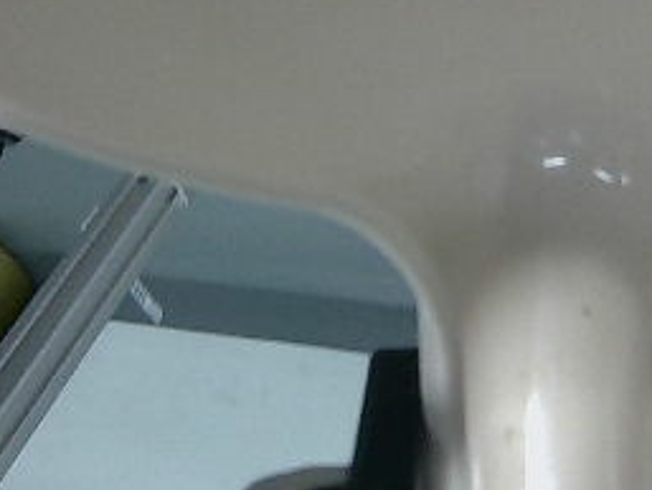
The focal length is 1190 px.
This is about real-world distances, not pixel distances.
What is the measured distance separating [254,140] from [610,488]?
59 mm

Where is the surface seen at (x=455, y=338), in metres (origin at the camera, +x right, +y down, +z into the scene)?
(0.015, 0.011, 0.140)

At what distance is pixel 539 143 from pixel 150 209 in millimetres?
941

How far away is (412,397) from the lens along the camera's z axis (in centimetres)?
13.8

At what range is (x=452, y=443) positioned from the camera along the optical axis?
139mm

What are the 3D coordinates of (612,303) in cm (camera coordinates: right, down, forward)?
(3.3, 0.7, 13.7)

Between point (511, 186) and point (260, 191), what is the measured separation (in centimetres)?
3.2

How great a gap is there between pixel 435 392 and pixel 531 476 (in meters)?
0.01

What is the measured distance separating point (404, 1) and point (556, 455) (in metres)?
0.07

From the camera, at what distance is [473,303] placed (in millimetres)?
140

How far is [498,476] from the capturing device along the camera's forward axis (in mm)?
137

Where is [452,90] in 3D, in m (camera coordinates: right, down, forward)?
(0.017, -0.021, 0.161)

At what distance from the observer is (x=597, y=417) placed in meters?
0.14

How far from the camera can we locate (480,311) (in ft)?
0.46

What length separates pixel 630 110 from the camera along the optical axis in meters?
0.15

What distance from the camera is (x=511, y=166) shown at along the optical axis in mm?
152

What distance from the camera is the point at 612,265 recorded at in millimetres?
139
